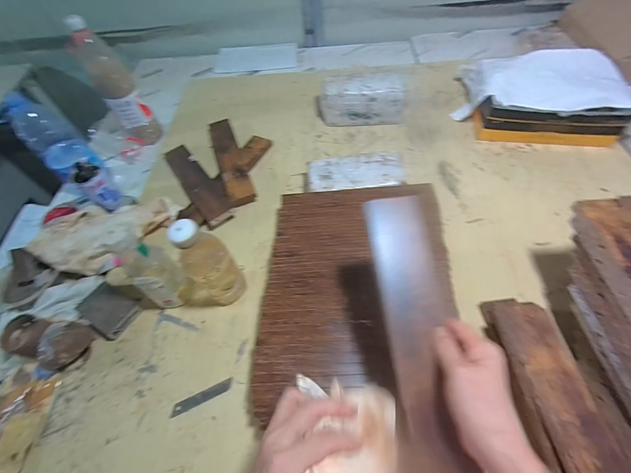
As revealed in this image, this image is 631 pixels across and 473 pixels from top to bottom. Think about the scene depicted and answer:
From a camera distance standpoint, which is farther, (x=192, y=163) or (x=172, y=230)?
(x=192, y=163)

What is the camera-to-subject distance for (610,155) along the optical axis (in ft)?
2.303

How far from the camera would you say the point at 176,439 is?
45.6cm

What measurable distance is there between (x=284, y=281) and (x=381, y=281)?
216mm

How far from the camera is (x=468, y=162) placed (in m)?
0.731

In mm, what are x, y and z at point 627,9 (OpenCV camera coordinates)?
(861, -628, 828)

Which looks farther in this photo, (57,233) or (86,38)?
(86,38)

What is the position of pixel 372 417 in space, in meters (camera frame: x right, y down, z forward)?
(0.060, 0.188, 0.317)

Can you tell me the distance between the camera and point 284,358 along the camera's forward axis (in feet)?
1.489

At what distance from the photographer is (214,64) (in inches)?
42.43

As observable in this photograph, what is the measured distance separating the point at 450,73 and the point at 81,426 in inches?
47.45

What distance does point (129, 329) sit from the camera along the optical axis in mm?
553

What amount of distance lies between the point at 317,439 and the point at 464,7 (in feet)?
4.633

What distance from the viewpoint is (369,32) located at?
1.101 meters

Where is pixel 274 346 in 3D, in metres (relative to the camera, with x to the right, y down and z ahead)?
(-0.061, 0.166, 0.461)

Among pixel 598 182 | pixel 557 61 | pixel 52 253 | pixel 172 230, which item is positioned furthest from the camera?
pixel 557 61

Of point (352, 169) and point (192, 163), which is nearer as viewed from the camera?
point (352, 169)

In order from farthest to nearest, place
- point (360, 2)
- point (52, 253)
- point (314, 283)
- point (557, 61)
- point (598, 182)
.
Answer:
point (360, 2) > point (557, 61) > point (598, 182) > point (52, 253) > point (314, 283)

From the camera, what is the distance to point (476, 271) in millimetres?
567

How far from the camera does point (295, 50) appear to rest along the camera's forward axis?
3.581 feet

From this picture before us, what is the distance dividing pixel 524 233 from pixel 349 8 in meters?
0.931

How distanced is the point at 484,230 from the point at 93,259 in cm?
79.1

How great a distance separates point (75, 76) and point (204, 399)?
4.489 ft
